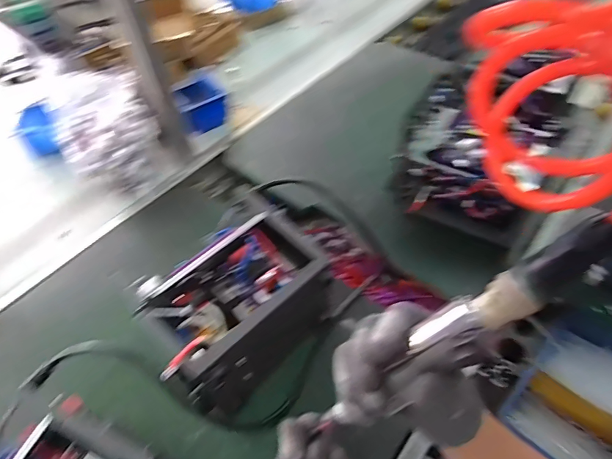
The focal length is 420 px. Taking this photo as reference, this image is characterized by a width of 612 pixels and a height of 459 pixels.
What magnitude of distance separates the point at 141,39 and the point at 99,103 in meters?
0.159

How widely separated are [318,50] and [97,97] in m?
0.763

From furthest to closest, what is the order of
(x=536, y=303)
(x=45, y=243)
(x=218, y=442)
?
(x=45, y=243), (x=218, y=442), (x=536, y=303)

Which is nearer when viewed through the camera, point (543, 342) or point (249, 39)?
point (543, 342)

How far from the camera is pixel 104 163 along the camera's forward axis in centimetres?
76.3

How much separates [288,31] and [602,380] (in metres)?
1.112

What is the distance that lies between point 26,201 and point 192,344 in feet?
1.883

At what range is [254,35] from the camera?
118.3 cm

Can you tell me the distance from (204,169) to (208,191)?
0.046 m

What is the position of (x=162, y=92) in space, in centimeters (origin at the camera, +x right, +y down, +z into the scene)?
(-25.5, -24.4, 73.7)

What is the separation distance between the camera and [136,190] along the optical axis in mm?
813

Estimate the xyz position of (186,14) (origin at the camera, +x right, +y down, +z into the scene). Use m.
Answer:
(-0.308, -0.556, 1.072)

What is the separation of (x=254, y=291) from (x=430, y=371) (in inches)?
11.20

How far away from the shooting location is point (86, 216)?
0.779 metres

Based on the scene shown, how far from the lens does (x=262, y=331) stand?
1.805 feet

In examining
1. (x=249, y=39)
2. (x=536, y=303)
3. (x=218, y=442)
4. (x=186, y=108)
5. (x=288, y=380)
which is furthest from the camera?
(x=249, y=39)

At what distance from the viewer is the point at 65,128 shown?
754 mm

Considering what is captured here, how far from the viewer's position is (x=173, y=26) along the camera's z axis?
42.57 inches

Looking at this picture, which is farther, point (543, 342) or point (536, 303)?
point (543, 342)

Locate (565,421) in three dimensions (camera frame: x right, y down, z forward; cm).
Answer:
(38.2, 28.4, 61.2)

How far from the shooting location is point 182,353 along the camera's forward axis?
438 mm

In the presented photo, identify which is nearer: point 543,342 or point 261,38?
point 543,342

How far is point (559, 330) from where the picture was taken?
67.3cm
